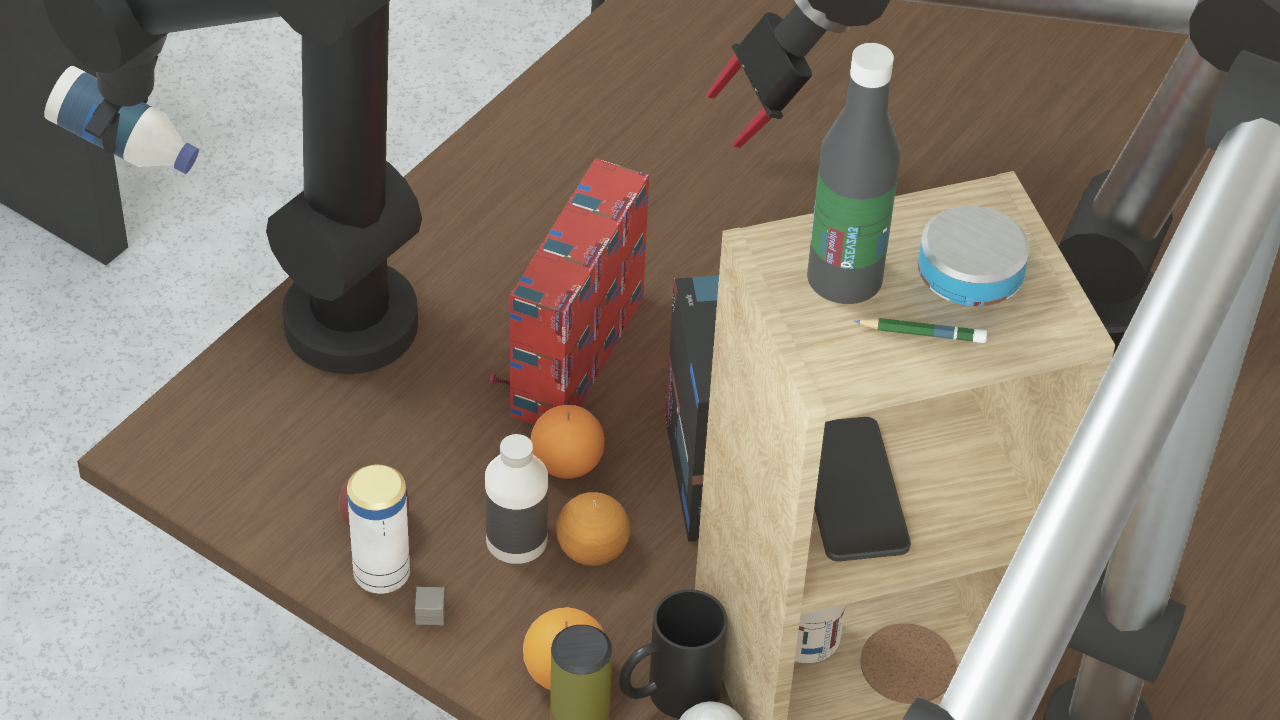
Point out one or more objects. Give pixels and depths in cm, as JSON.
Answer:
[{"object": "box", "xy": [578, 291], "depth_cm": 256.5}, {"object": "mug", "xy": [682, 653], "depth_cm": 238.1}]

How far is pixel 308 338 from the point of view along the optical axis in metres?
2.705

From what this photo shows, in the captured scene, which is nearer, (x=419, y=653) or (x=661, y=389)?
(x=419, y=653)

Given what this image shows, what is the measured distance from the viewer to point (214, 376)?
2.714m

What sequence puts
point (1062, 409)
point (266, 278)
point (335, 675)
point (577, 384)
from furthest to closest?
point (266, 278), point (335, 675), point (577, 384), point (1062, 409)

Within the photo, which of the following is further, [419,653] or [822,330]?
[419,653]

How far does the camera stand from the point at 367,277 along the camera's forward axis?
8.743ft

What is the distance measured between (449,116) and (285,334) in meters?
1.447

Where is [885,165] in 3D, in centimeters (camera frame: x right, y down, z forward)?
(18.3, -14.5, 201.4)

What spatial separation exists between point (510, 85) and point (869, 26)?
0.424 metres

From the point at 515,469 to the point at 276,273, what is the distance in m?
1.501

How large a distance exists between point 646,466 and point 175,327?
136.6 cm

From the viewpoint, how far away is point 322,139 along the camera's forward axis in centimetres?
251.3

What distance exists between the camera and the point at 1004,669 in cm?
172.8

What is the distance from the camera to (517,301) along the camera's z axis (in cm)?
256.2

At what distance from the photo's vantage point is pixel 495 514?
2.523 metres

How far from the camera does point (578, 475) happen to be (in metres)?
2.616

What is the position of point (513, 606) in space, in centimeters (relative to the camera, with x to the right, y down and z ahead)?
(-11.9, 23.1, 253.4)
